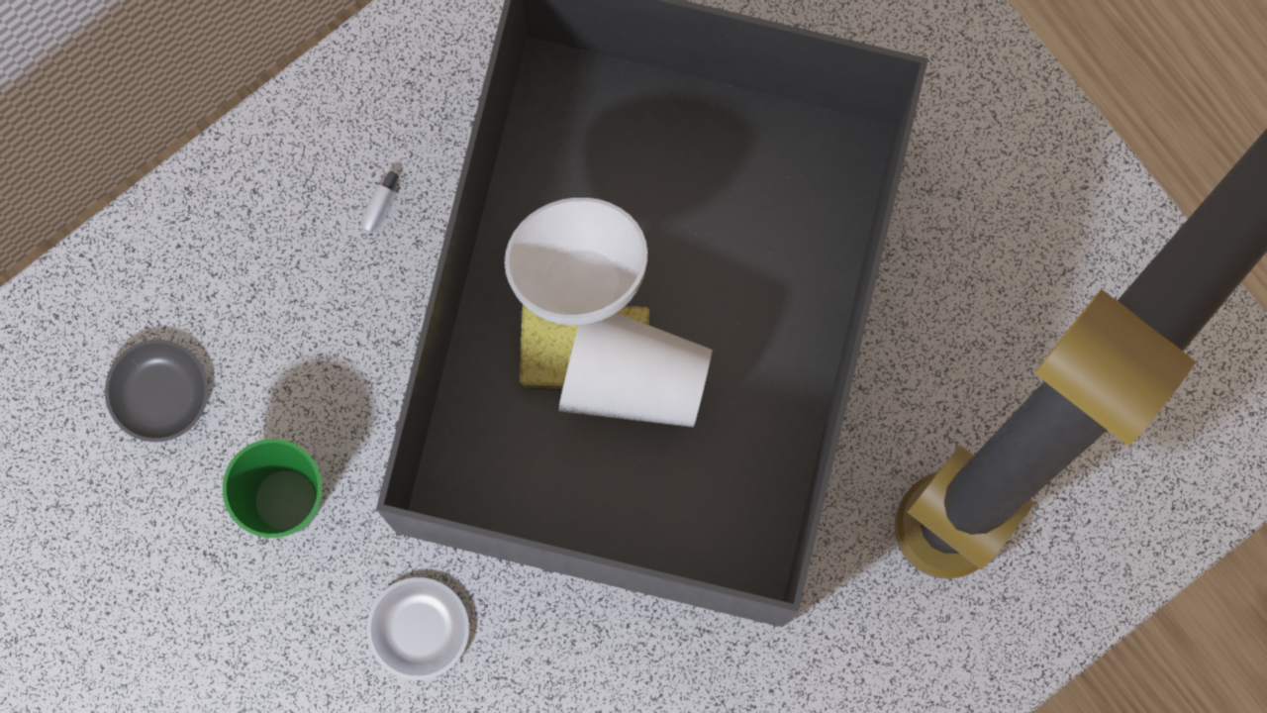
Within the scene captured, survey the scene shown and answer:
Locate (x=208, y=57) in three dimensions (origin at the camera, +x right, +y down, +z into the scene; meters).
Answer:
(-0.421, -0.295, 3.282)

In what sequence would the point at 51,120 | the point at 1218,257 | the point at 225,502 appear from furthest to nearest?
the point at 51,120
the point at 225,502
the point at 1218,257

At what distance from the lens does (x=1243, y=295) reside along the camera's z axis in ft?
8.322

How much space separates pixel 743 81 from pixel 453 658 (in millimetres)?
489

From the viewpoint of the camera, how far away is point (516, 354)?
2.525 metres

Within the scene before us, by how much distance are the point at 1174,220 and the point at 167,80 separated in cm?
113.5

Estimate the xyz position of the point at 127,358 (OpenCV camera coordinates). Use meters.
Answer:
(-0.383, 0.002, 2.512)

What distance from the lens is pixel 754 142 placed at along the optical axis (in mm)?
2547

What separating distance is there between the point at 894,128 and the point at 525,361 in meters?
0.338

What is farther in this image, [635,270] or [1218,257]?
[635,270]

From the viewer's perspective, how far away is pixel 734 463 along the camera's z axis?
8.250 ft

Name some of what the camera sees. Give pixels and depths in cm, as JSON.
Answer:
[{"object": "bowl", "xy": [418, 629], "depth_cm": 249.6}, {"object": "plug", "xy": [379, 203], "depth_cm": 252.6}]

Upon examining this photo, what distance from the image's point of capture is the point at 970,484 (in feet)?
7.251

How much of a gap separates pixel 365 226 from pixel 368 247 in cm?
2.0

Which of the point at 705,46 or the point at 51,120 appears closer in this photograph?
the point at 705,46

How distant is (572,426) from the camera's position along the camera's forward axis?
2518 millimetres

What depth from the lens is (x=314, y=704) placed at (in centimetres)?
249.2

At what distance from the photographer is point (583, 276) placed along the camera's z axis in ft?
8.003
